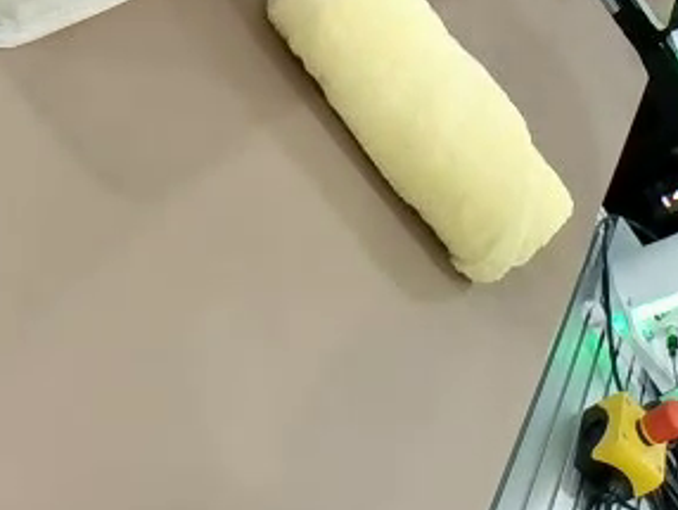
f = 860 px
yellow emergency-stop box position in the image: column 627, row 442
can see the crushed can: Nope.
estimated 3D distance, the yellow towel at column 418, row 103 to the spot at pixel column 276, row 164: 8.7cm.
depth of the spot at pixel column 93, row 119: 36.7cm.
